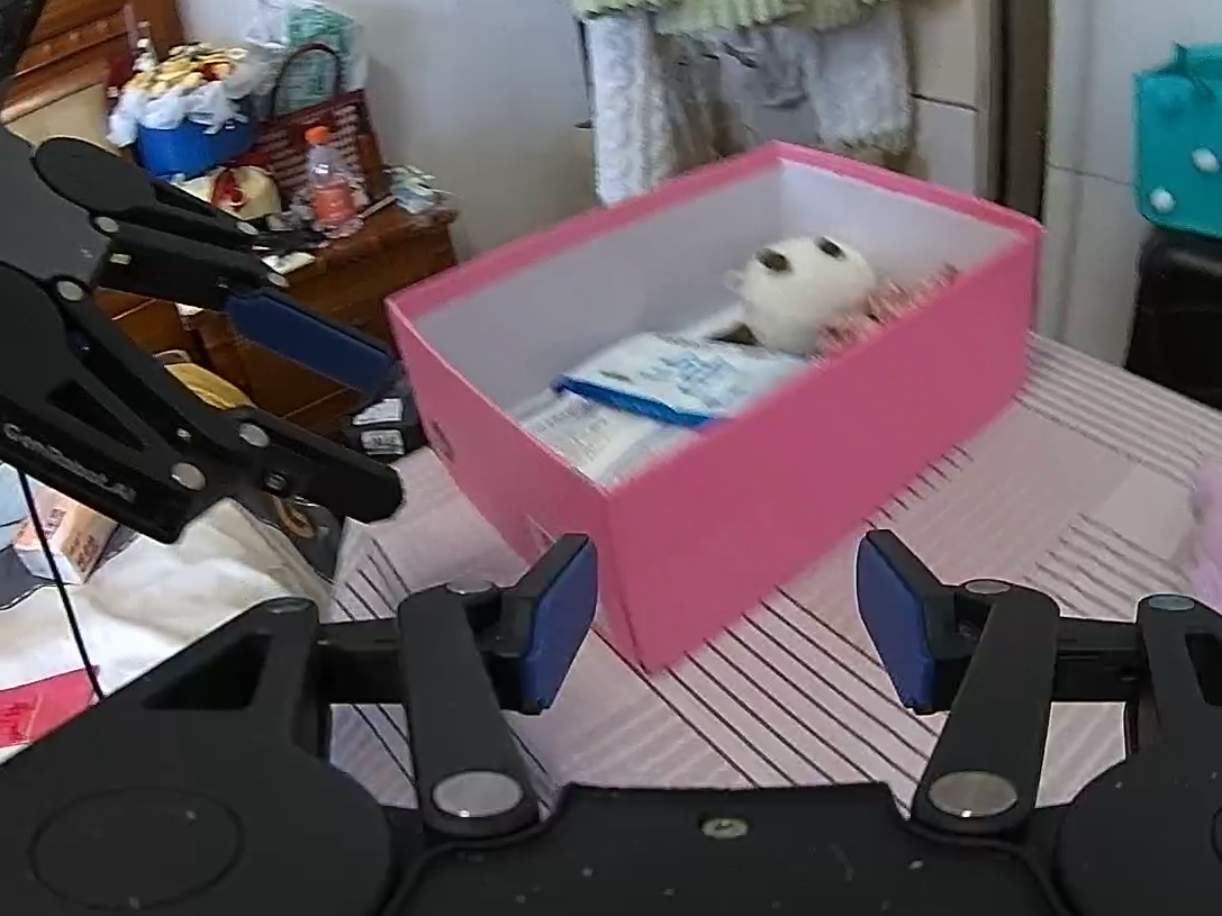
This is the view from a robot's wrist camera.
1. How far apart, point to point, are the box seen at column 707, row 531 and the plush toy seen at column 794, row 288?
21.4 centimetres
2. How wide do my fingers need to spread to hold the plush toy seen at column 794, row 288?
7.5 centimetres
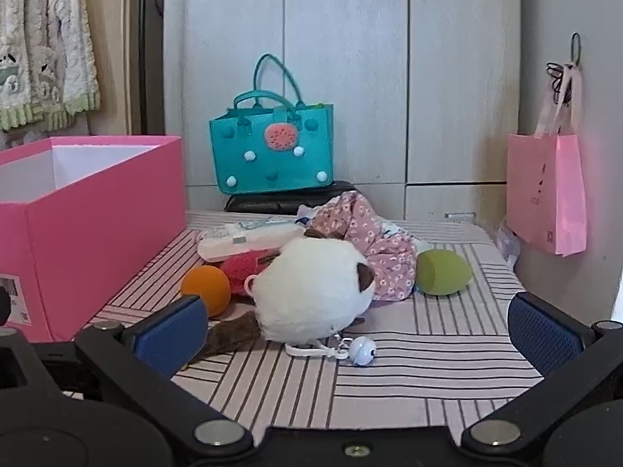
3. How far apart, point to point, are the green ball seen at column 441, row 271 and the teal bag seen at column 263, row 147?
82.3 centimetres
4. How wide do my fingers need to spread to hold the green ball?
4.9 centimetres
